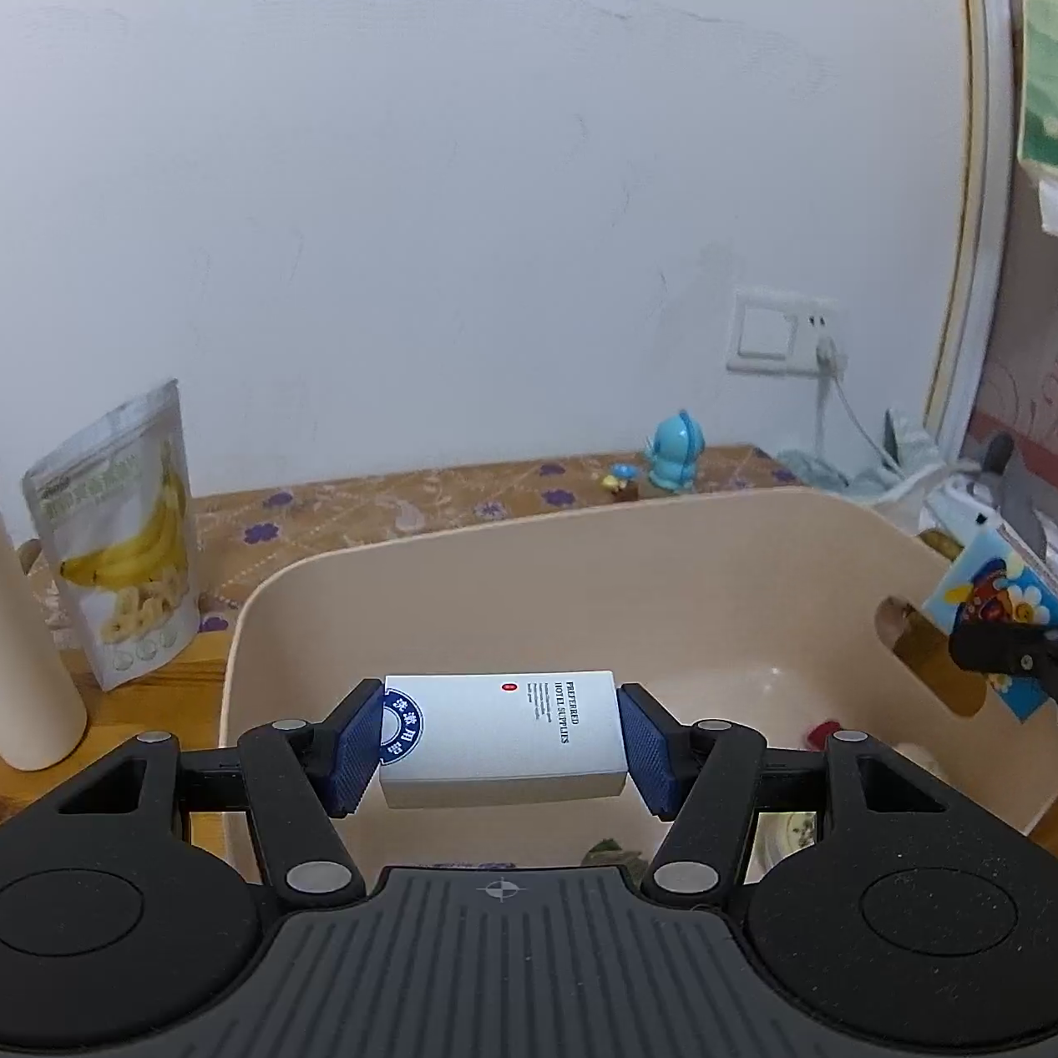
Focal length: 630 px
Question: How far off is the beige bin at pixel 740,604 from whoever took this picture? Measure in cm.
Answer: 32.0 cm

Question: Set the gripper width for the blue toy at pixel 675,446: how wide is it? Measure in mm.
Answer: 48 mm

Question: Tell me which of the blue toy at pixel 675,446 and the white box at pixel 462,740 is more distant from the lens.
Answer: the blue toy

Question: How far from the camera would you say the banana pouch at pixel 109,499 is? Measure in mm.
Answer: 284 mm

